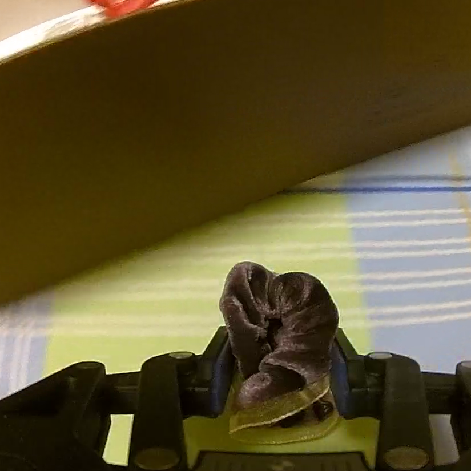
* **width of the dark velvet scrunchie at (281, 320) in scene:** 37 millimetres.
